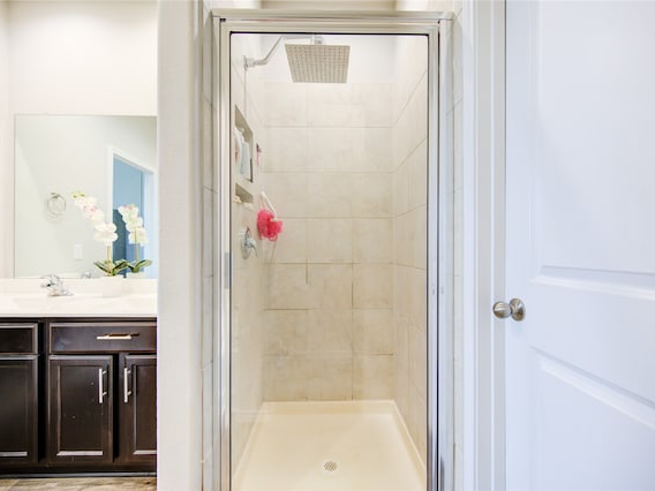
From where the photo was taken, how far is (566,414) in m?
0.82

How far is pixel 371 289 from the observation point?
2.45m

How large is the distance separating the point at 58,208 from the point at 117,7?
131cm

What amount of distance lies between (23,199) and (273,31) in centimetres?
199

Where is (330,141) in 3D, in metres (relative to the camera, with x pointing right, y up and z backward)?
(0.02, 0.72, -2.43)

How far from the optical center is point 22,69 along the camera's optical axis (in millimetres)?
2174

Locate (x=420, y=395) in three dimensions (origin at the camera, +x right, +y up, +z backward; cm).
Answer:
(43, -71, -165)

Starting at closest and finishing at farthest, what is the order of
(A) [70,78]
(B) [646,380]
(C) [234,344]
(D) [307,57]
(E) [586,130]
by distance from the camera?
1. (B) [646,380]
2. (E) [586,130]
3. (C) [234,344]
4. (D) [307,57]
5. (A) [70,78]

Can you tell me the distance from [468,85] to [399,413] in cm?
190

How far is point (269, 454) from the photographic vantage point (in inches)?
74.2

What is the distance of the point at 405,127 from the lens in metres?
2.04

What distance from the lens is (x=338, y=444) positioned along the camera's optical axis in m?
1.99

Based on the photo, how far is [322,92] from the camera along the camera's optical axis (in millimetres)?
2389

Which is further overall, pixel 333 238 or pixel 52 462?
pixel 333 238

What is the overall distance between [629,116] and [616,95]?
58 mm

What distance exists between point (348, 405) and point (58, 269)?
2.07 meters

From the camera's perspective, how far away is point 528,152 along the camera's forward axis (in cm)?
95

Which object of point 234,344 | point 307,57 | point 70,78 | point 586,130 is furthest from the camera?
point 70,78

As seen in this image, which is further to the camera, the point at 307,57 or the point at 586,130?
the point at 307,57

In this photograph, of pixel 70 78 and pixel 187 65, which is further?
pixel 70 78

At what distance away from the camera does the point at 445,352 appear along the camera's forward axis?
1288 millimetres

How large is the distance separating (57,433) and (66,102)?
192cm

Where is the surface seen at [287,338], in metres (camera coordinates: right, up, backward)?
(-0.28, -0.64, -2.42)
